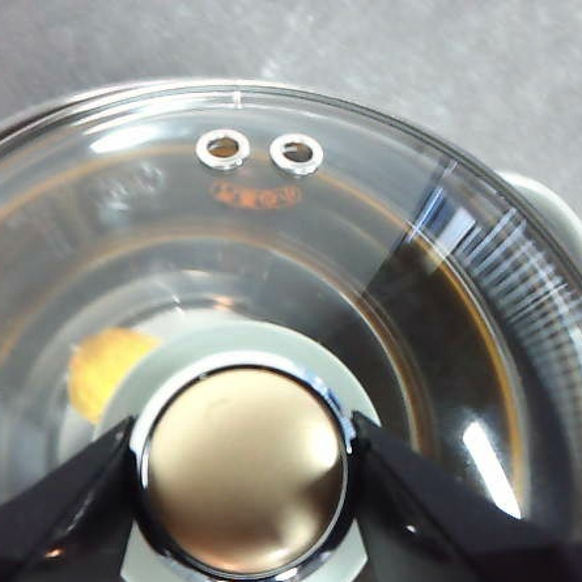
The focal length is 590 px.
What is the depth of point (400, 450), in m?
0.110
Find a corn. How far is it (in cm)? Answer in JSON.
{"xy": [106, 369], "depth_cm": 19.0}
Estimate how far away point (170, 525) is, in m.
0.113
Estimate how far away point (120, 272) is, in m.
0.196
